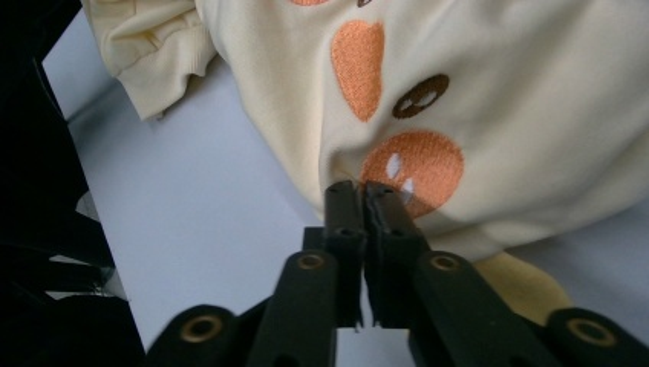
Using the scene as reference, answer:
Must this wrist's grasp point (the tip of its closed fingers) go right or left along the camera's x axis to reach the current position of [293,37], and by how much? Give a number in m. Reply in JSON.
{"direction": "left", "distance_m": 0.020}

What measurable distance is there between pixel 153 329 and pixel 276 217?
3.74 inches

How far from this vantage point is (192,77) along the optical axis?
0.241 m

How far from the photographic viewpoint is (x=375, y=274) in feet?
0.248

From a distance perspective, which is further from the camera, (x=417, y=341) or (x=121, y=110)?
(x=121, y=110)

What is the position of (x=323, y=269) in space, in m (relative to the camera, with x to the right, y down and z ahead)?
(0.000, 0.017, 0.066)

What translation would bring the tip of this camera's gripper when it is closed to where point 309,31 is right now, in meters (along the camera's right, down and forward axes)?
(-0.014, -0.060, 0.004)

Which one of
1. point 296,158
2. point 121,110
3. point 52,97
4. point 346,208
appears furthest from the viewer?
point 52,97

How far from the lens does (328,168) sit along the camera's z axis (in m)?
0.105

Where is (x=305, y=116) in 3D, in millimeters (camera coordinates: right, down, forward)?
(-7, -23, 118)

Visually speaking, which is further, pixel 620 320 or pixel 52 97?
pixel 52 97

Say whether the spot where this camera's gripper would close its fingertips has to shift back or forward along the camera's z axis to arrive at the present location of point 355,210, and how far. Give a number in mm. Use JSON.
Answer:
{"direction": "back", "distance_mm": 27}

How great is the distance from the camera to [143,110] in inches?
9.31

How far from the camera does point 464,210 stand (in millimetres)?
90

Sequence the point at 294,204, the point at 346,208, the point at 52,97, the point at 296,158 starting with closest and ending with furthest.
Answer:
the point at 346,208 < the point at 296,158 < the point at 294,204 < the point at 52,97

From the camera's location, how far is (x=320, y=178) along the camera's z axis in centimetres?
11.2

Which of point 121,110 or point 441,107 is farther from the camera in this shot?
point 121,110

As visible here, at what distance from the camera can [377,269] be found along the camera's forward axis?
75 millimetres

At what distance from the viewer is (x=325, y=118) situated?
0.106 meters

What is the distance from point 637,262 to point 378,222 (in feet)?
0.241

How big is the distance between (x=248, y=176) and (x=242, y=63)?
0.071 metres

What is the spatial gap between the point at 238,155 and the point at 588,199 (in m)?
0.157

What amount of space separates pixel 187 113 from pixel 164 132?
2.4 centimetres

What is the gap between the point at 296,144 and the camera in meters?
0.119

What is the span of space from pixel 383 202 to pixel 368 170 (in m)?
0.017

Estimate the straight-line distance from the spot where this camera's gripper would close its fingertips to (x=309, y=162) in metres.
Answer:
0.020

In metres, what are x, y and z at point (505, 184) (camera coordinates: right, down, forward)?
(0.048, 0.000, 0.088)
